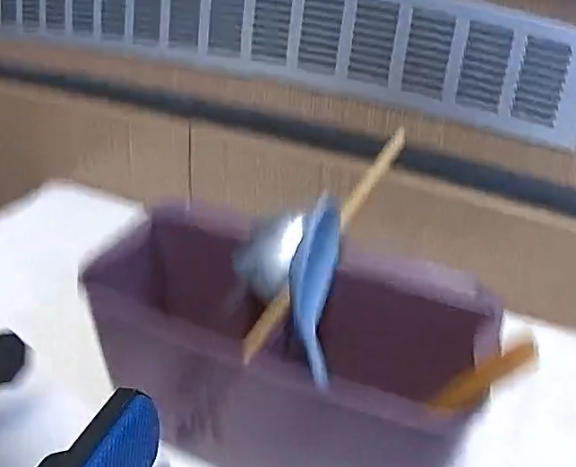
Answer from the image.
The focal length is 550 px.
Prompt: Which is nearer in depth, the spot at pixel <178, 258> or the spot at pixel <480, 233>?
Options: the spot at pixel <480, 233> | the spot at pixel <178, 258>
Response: the spot at pixel <178, 258>

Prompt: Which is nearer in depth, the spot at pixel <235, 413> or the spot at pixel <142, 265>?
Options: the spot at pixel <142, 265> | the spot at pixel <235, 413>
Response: the spot at pixel <235, 413>

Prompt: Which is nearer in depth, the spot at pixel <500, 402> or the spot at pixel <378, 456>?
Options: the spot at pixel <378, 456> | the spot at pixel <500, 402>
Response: the spot at pixel <378, 456>

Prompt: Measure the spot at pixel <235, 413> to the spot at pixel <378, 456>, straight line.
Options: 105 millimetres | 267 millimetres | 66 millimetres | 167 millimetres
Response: 66 millimetres

